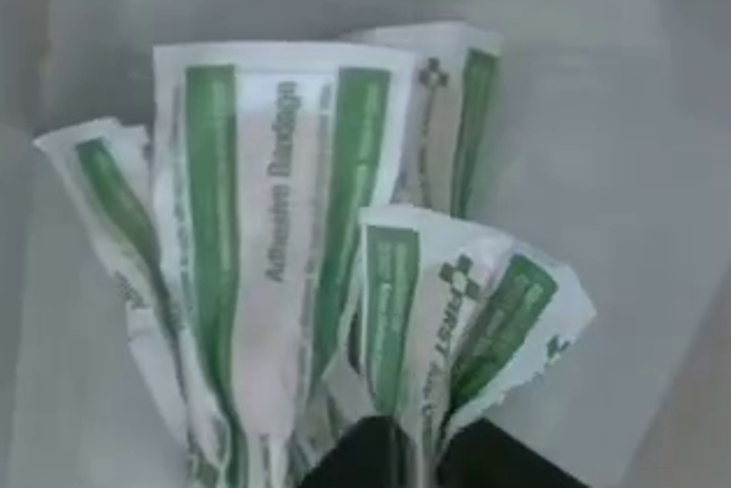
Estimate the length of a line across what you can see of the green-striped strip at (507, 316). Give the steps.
Real span ≈ 2.2 cm
Opposite edges: (452, 403), (540, 265)
Span in the image = √((540 - 452)² + (403 - 265)²) = 164 px
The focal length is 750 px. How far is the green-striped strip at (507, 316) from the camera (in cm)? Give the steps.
Depth = focal length × real span / span in the image = 750 × 2.2 / 164 = 10.1 cm
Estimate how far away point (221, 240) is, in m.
0.11
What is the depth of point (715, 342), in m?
0.14
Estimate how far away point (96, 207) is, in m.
0.11
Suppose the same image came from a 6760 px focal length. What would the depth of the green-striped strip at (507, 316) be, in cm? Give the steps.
Depth = focal length × real span / span in the image = 6760 × 2.2 / 164 = 90.7 cm
